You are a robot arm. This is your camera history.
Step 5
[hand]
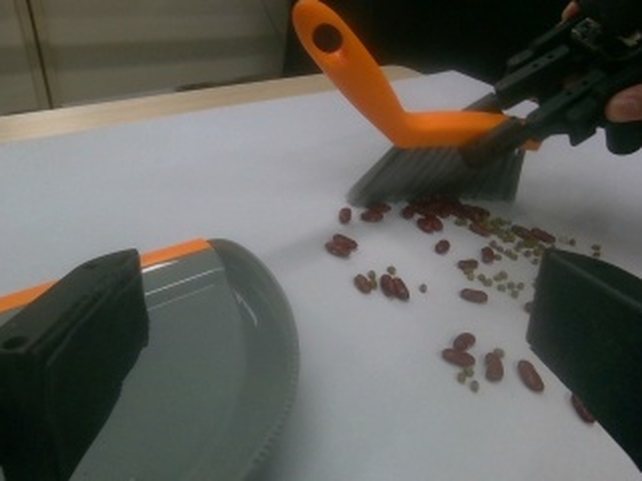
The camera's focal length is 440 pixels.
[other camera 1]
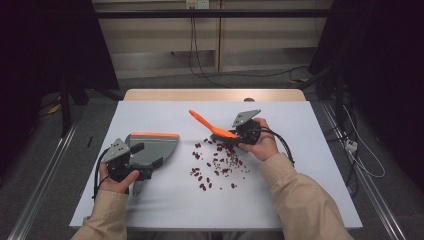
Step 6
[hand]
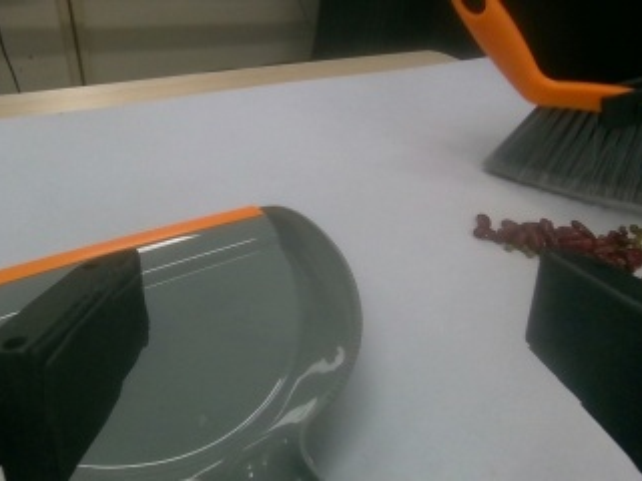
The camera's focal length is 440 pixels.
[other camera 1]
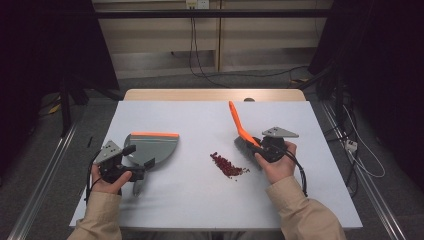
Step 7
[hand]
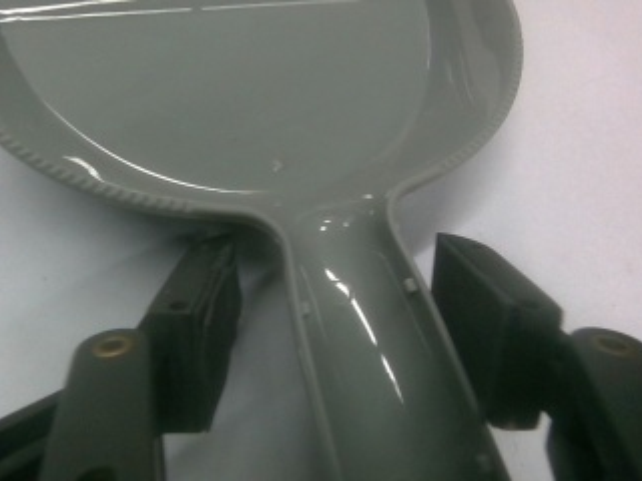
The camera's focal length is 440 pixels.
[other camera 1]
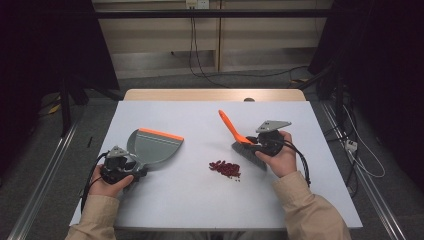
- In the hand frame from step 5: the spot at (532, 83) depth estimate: 29.8 cm.
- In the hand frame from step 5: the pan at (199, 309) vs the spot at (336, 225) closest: The pan at (199, 309).
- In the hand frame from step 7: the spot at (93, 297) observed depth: 11.5 cm.
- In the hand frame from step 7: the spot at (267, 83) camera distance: 15.7 cm.
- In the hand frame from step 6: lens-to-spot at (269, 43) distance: 161.0 cm.
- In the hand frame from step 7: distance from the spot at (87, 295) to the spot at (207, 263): 5.1 cm.
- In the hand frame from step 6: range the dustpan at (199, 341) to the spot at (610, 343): 15.7 cm.
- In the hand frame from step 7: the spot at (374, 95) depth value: 16.6 cm.
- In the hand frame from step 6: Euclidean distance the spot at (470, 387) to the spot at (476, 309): 5.2 cm.
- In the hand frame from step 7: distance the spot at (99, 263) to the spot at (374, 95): 11.3 cm.
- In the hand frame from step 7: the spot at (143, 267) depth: 12.1 cm.
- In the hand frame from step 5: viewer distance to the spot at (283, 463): 16.9 cm.
